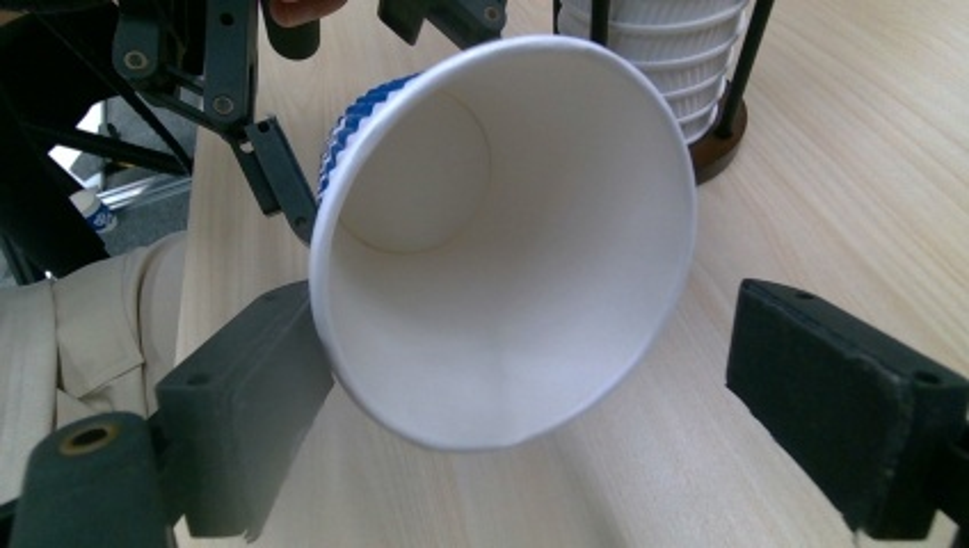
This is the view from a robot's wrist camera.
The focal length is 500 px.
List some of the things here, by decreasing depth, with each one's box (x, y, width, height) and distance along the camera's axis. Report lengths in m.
1. black wire cup holder: [553, 0, 219, 185], 0.230 m
2. stack of white bowls: [558, 0, 192, 144], 0.192 m

